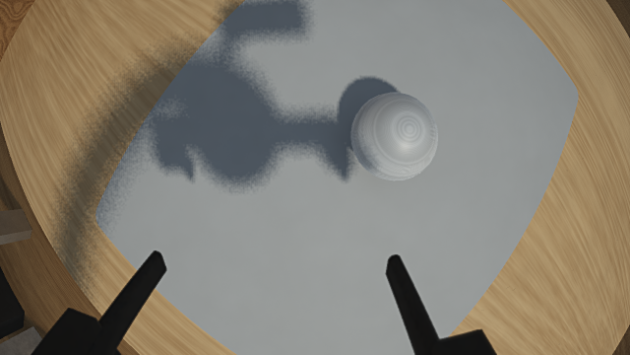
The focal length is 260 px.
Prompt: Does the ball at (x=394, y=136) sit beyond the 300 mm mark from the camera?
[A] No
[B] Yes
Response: [A]

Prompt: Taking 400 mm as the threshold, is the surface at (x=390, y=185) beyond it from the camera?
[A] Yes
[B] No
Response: [B]

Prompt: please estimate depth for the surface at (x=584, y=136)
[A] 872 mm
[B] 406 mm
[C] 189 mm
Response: [C]

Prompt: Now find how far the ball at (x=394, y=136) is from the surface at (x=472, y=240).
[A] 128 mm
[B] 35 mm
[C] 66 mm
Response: [A]

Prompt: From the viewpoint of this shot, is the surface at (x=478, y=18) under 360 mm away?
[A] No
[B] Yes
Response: [B]

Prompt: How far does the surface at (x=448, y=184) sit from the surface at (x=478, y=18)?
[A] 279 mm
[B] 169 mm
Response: [B]

